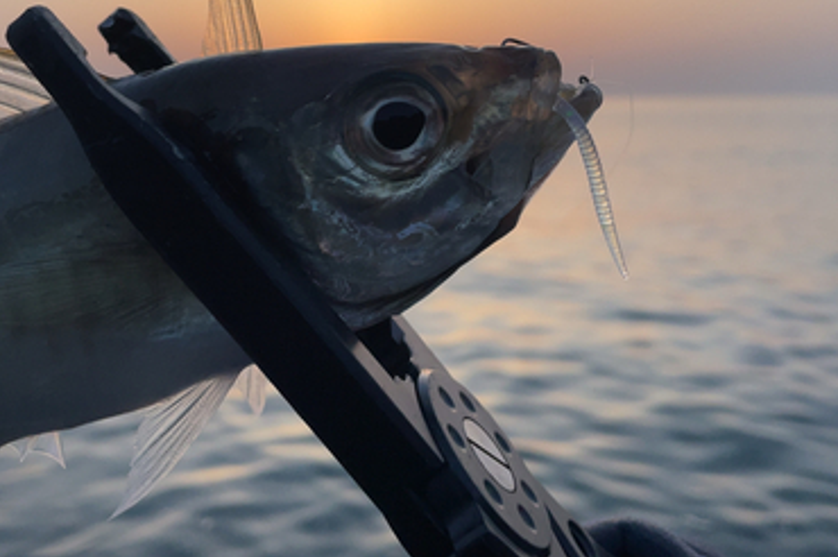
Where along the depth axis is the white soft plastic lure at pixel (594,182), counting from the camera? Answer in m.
0.147 m from the camera.

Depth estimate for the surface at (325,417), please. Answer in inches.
The surface at (325,417) sits about 5.1 in away.

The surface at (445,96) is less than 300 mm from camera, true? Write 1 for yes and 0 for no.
1

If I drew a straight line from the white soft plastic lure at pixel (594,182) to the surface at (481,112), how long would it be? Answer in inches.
I'd say 0.7 in.

